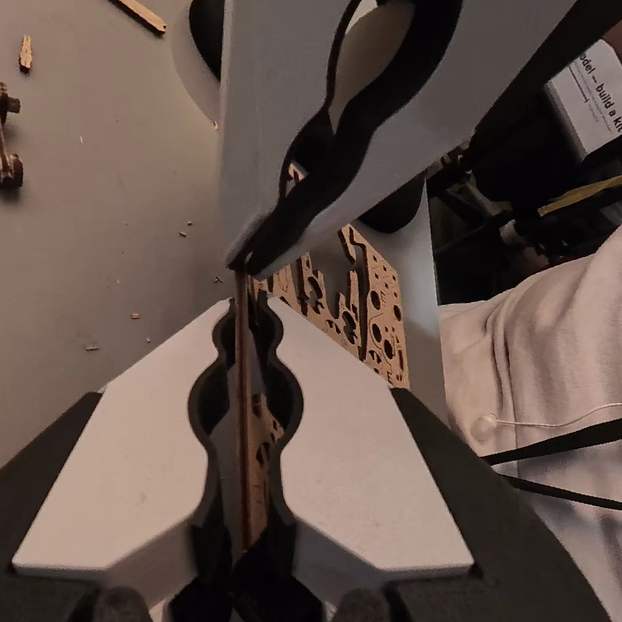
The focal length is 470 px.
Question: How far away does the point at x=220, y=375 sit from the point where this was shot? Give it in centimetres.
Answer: about 10.0 cm

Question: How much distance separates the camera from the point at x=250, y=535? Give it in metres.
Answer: about 0.141 m

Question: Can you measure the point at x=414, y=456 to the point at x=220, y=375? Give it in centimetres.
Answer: about 4.3 cm

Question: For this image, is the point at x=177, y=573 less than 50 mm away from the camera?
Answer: no

